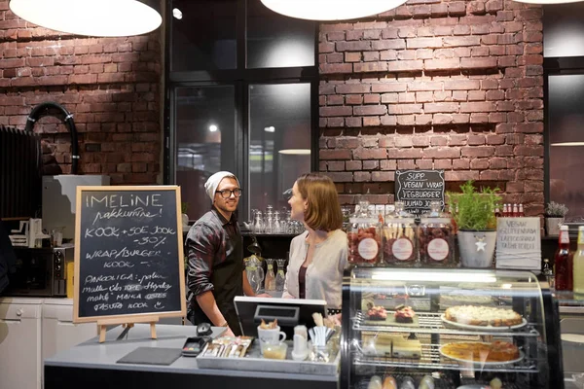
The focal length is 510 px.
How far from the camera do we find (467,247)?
2.11 meters

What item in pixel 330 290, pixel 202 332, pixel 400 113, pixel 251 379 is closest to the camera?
pixel 251 379

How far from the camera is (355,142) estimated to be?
175 inches

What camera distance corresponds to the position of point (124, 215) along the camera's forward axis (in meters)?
2.53

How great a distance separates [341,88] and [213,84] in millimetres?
1309

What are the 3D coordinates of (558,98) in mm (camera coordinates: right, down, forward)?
(2355, -848, 4512)

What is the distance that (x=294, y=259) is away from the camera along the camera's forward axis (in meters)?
3.04

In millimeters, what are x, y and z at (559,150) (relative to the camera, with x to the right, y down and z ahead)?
(2355, -390, 4496)

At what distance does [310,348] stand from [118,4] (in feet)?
6.65

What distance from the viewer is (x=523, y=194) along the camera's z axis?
420 centimetres

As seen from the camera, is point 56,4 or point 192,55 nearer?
point 56,4

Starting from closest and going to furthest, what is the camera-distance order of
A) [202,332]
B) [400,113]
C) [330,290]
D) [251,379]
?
[251,379] < [202,332] < [330,290] < [400,113]

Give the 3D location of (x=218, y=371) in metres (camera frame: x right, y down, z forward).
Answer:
(-0.29, 0.69, 2.00)

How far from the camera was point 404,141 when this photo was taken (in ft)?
14.4

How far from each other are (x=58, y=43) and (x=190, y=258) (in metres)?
3.07

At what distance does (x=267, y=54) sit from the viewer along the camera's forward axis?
4.96m

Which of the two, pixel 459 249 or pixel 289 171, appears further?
pixel 289 171

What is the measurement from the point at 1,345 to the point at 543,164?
4800mm

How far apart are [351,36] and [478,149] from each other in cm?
146

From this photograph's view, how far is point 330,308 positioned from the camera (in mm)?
2816

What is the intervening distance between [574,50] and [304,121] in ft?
8.08

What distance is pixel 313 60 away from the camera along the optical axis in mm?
4836

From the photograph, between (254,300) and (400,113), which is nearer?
(254,300)
